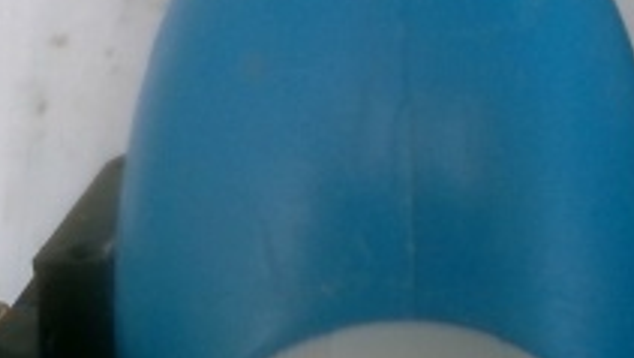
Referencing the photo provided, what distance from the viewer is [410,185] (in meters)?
0.07

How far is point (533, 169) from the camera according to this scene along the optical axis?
69 mm

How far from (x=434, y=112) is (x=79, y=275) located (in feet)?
0.15

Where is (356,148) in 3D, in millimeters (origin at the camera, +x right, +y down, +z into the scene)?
(4, -3, 68)

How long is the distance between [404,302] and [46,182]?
0.27 m

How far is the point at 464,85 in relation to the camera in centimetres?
7.0

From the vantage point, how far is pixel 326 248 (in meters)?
0.07

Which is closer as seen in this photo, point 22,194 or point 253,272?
point 253,272

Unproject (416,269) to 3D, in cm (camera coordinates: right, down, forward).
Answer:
(1.0, 0.9, 6.6)

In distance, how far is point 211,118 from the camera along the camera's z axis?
7.2cm

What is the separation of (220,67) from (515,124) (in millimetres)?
33

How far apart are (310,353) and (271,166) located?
0.02 meters

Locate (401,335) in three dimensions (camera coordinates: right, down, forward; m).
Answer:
(0.008, 0.015, 0.063)

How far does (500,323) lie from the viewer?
0.07 meters

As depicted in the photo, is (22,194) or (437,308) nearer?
(437,308)

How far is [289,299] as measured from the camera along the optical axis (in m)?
0.07

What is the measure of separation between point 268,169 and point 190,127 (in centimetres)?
1.1

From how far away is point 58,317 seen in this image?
78 millimetres

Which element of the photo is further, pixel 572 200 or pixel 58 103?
pixel 58 103

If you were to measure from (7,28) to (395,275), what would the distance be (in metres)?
0.27

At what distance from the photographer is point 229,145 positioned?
70 millimetres
